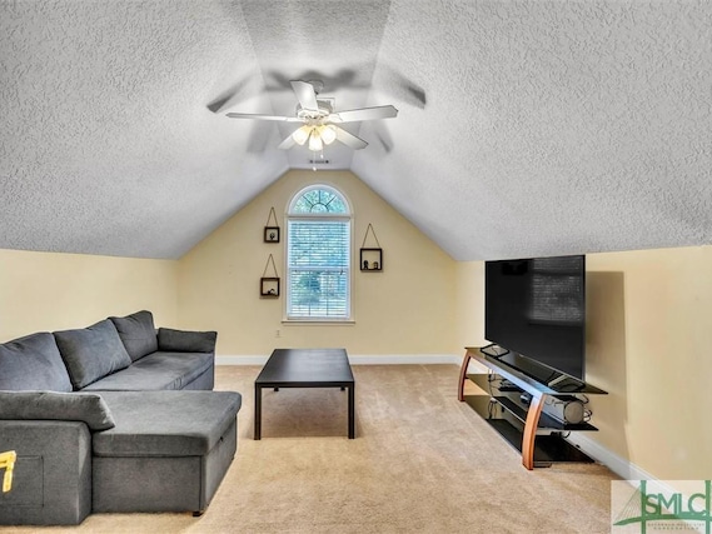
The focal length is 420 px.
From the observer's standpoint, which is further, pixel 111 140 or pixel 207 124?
pixel 207 124

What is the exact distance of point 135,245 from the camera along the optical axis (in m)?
4.40

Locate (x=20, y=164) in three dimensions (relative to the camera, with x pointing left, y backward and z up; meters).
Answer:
(1.84, -2.25, 0.56)

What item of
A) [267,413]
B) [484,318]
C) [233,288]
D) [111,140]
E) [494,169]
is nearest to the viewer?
[111,140]

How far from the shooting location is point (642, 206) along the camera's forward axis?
2286 millimetres

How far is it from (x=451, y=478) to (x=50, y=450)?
223cm

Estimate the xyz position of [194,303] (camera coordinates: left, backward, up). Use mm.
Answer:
(2257, -5826, -507)

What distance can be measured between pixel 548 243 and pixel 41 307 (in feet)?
13.4

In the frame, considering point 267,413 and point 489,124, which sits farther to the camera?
point 267,413

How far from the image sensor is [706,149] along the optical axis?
171cm

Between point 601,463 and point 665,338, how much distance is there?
1043mm

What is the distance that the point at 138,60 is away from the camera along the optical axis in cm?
211

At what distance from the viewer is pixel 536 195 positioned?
2971 millimetres

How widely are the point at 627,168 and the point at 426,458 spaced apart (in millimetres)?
2154

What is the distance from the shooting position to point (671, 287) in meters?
2.39

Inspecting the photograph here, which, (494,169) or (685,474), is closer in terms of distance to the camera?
(685,474)

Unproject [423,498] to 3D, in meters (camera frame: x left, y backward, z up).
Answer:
(-0.38, -2.43, -1.32)

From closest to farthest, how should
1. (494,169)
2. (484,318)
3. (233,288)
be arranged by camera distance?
(494,169) < (484,318) < (233,288)

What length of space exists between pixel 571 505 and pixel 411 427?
4.46 feet

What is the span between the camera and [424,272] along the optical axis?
6.04 m

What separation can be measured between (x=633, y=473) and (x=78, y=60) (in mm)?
3754

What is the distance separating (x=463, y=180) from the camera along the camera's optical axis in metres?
3.53

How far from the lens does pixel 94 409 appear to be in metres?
2.09
